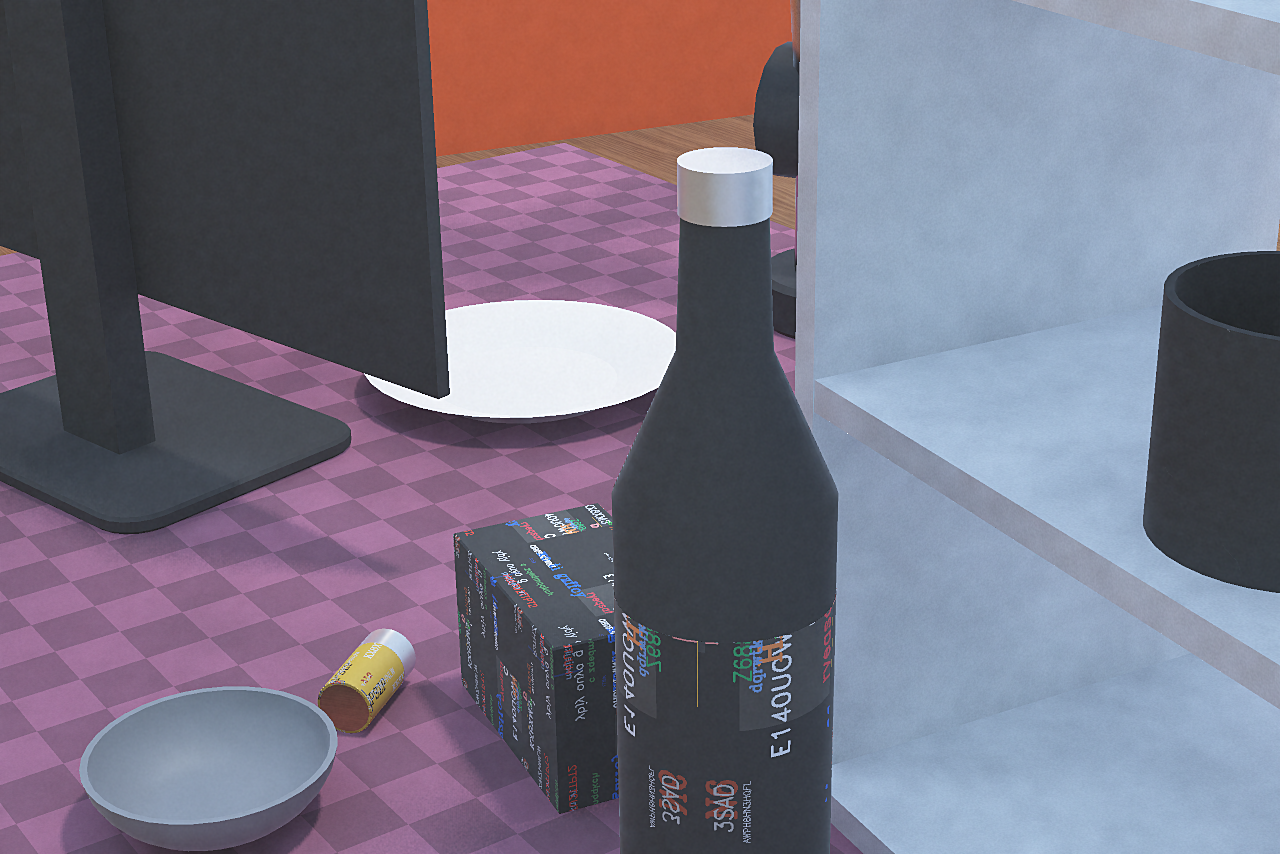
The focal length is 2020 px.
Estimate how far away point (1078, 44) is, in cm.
76.6
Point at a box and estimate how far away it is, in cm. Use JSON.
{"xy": [545, 646], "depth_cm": 80.7}
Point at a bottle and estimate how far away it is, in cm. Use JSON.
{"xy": [724, 559], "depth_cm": 64.4}
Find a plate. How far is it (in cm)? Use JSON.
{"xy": [544, 360], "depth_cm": 129.1}
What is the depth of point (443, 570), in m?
1.03
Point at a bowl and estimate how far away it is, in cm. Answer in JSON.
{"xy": [209, 766], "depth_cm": 86.0}
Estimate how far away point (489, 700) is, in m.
0.89
